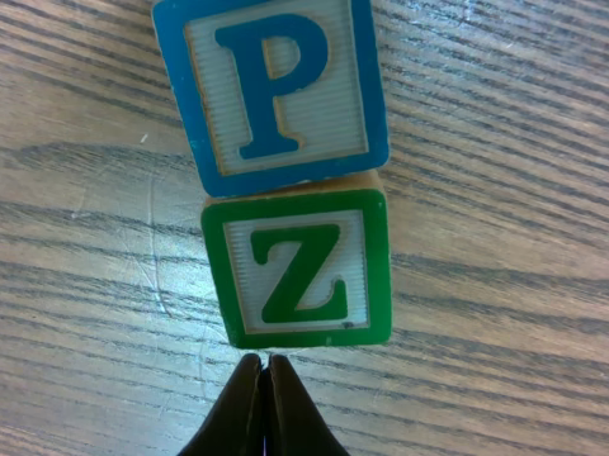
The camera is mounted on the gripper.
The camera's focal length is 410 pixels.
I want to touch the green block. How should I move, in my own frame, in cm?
0.7 cm to the right, then 3.8 cm up, then 0.7 cm back
